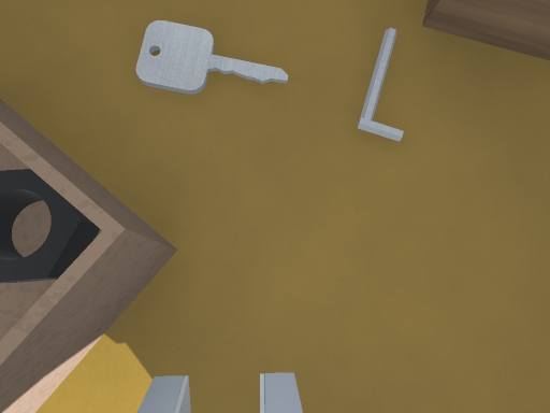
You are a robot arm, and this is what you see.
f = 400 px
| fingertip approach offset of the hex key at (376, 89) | 6.0cm |
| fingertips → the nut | 6.6cm |
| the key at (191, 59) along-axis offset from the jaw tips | 6.3cm |
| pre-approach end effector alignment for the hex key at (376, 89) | Right 5.2cm, then up 8.4cm |
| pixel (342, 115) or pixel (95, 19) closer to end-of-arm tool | Pixel (342, 115) |
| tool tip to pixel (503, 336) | 9.7cm |
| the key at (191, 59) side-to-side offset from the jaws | Left 1.5cm |
